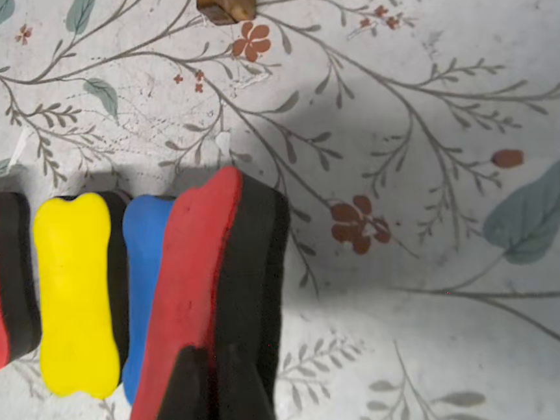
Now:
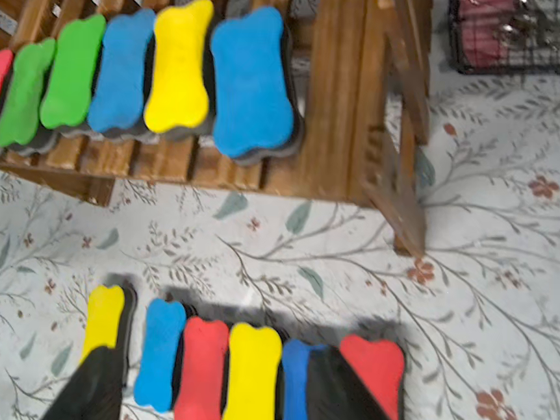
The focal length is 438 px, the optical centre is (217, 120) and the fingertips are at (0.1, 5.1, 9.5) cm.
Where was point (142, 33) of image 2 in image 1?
out of view
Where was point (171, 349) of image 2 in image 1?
out of view
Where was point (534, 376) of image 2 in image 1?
[419, 162]
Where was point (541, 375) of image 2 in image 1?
[429, 158]
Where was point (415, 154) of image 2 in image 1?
out of view
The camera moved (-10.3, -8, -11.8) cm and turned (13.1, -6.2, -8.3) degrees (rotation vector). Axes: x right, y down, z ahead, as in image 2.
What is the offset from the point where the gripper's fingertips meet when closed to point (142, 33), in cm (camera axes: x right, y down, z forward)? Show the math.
In image 1: out of view, so can't triangulate
Estimated depth ≈ 25.6 cm
Right of the camera ≈ -4.3 cm
Down from the camera ≈ -4.7 cm
From the fingertips = (right, down, depth) - fingertips = (-4.3, -4.7, 25.6) - (0.1, 5.1, 9.5) = (-4.4, -9.8, 16.1) cm
Would the fingertips close on that exact spot? no
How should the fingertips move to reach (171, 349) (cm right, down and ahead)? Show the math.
In image 1: out of view, so can't triangulate
Estimated depth ≈ 33.3 cm
Right of the camera ≈ -3.5 cm
Down from the camera ≈ 16.3 cm
From the fingertips = (right, down, depth) - fingertips = (-3.5, 16.3, 33.3) - (0.1, 5.1, 9.5) = (-3.6, 11.2, 23.8) cm
Would the fingertips close on that exact spot? no
